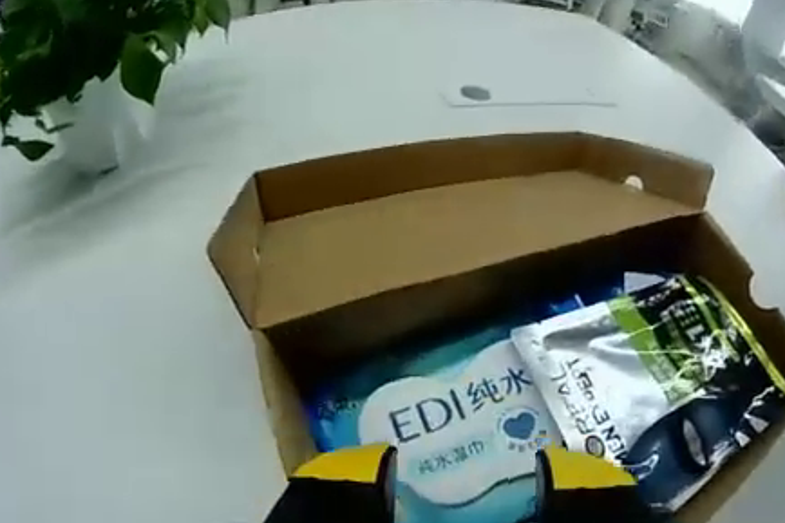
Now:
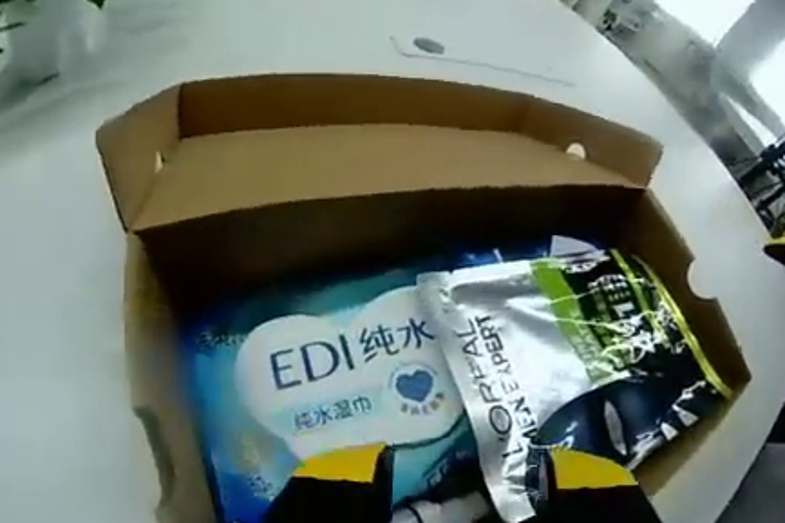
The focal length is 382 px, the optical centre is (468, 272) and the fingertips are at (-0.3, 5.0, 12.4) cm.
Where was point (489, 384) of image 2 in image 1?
[583, 418]
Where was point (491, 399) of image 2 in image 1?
[585, 430]
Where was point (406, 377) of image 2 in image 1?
[511, 420]
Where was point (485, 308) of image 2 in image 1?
[573, 351]
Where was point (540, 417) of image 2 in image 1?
[628, 441]
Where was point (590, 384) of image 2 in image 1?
[669, 406]
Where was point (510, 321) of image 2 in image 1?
[597, 360]
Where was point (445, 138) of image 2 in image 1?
[513, 190]
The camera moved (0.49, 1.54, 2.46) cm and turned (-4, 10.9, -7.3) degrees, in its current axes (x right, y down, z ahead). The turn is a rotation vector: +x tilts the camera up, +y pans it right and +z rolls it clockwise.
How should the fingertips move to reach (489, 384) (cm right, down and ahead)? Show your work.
Match in image 1: (583, 418)
Lens distortion: too large to triangulate
Depth by eye ≈ 15.5 cm
Right of the camera ≈ 0.9 cm
Down from the camera ≈ 4.7 cm
Offset = (right, down, depth) - fingertips = (0.9, 4.7, 15.5) - (-0.3, 5.0, 12.4) = (1.2, -0.3, 3.1) cm
Would closing now pinch that exact spot? no
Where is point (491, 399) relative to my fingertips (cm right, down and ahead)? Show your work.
Match in image 1: (585, 430)
Lens distortion: too large to triangulate
Depth by eye ≈ 15.1 cm
Right of the camera ≈ 0.9 cm
Down from the camera ≈ 5.2 cm
Offset = (right, down, depth) - fingertips = (0.9, 5.2, 15.1) - (-0.3, 5.0, 12.4) = (1.2, 0.2, 2.7) cm
Would closing now pinch that exact spot? no
